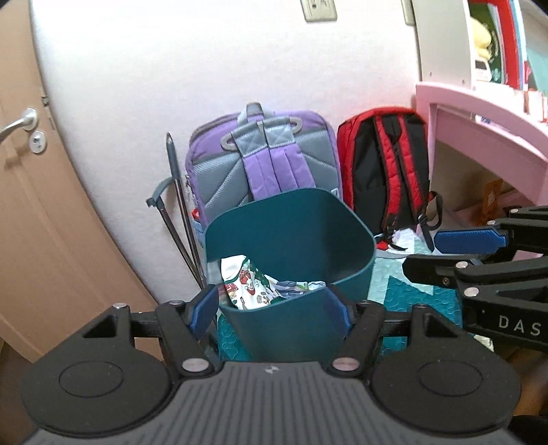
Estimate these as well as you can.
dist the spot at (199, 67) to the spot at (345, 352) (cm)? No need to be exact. about 63cm
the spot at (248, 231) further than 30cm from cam yes
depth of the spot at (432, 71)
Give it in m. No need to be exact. about 0.50m
